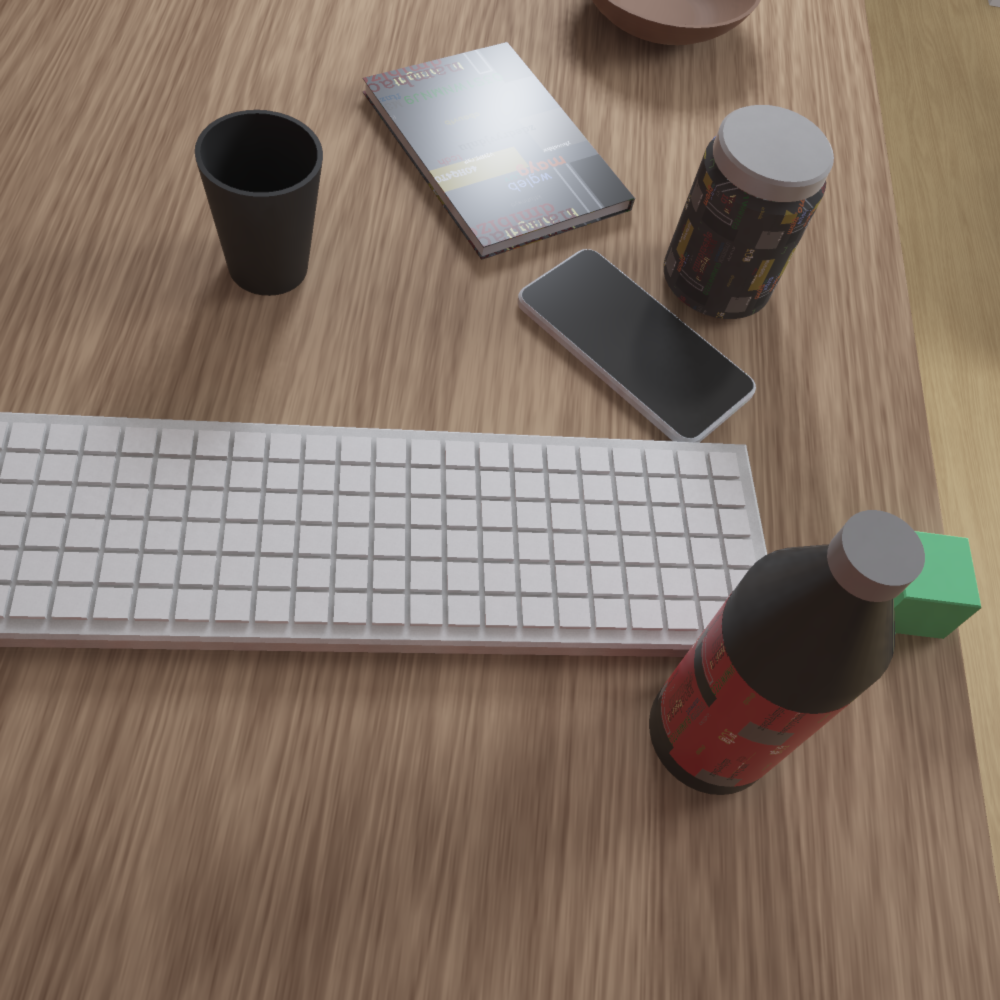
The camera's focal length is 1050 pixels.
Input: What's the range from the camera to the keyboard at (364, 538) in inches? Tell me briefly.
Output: Estimated at 21.4 in.
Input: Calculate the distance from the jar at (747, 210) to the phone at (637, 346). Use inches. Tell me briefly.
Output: Around 4.1 in.
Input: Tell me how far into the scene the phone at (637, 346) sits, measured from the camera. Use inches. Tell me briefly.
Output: Around 25.5 in.
